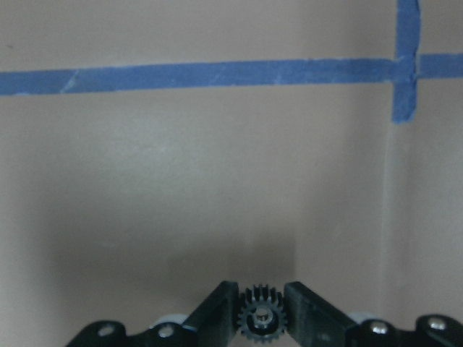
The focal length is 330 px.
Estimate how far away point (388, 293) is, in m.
0.161
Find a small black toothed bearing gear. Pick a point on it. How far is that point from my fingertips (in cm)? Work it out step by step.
Where the fingertips would meet: at (259, 294), depth ≈ 16.0 cm
Small black toothed bearing gear: at (262, 321), depth ≈ 14.3 cm
Ahead = object depth − fingertip depth = 14.3 − 16.0 = -1.7 cm
Right of the fingertips ≈ 0.0 cm
Down from the fingertips ≈ 0.5 cm
Total distance = √(ahead² + right² + down²) = √((-1.7)² + 0.0² + 0.5²) = 1.8 cm
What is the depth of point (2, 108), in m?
0.150
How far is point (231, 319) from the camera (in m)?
0.138
